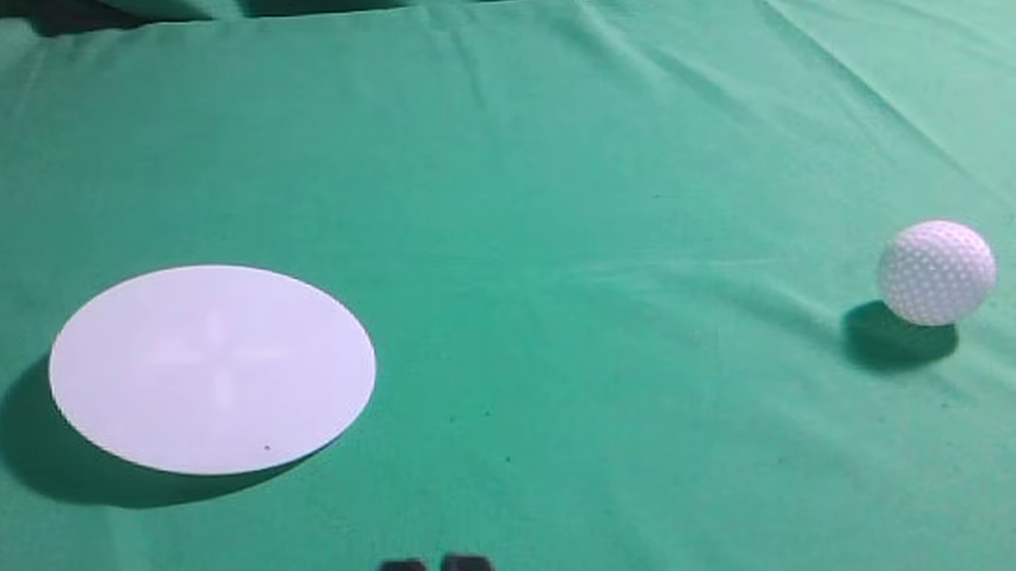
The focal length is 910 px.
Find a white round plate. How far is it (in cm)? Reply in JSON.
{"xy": [211, 369], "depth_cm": 34.5}
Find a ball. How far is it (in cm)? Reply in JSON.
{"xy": [936, 274], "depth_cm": 33.6}
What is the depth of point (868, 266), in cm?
39.5
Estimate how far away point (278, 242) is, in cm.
42.6
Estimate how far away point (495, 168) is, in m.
0.479
